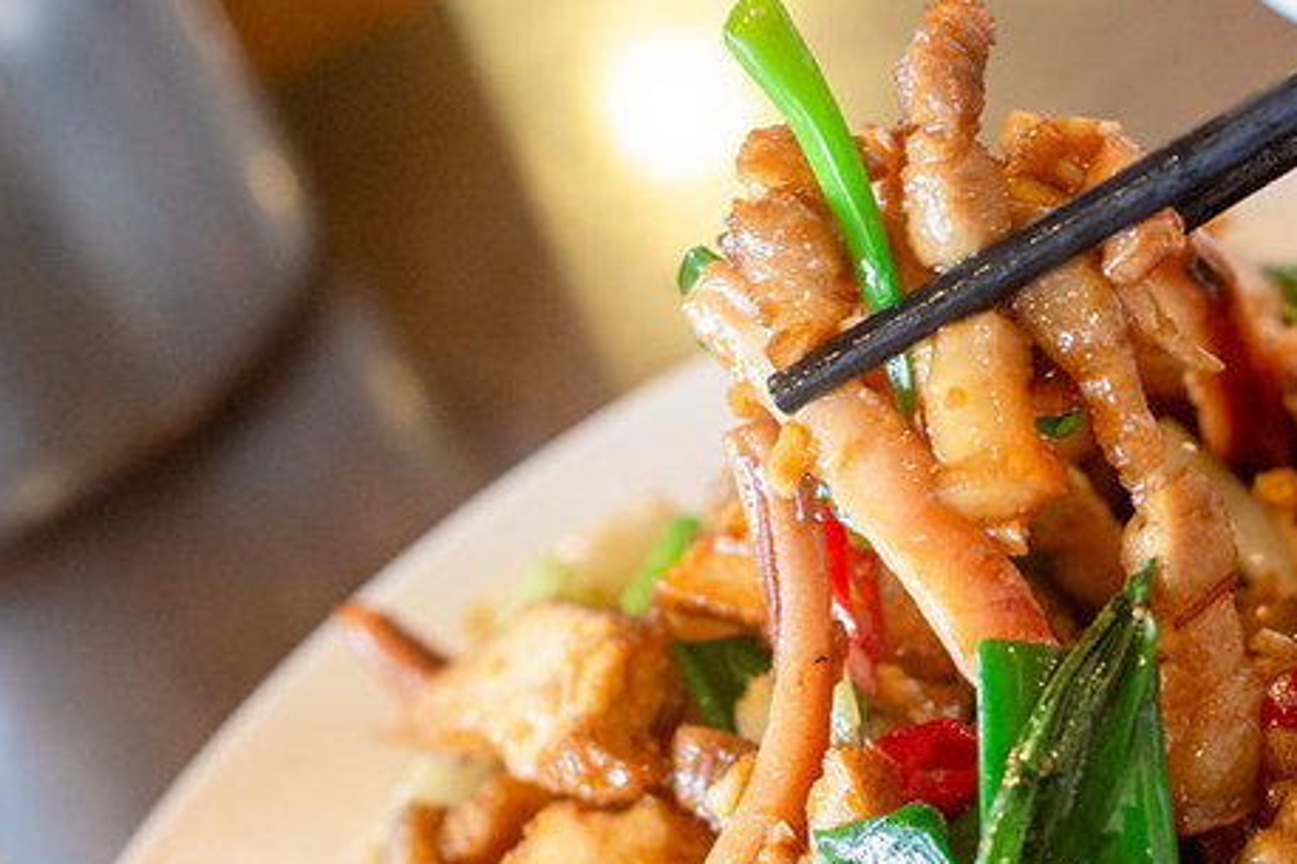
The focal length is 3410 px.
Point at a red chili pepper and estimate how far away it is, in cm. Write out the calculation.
Position in the image: (853, 599)
Endpoints: (836, 511), (870, 692)
Size in the image = √((870 - 836)² + (692 - 511)²) = 184 px
Physical size ≈ 1.9 cm
Depth = focal length · physical size / size in the image = 3410 · 1.9 / 184 = 35.2 cm
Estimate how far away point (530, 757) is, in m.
0.396
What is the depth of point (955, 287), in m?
0.324
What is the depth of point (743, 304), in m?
0.330
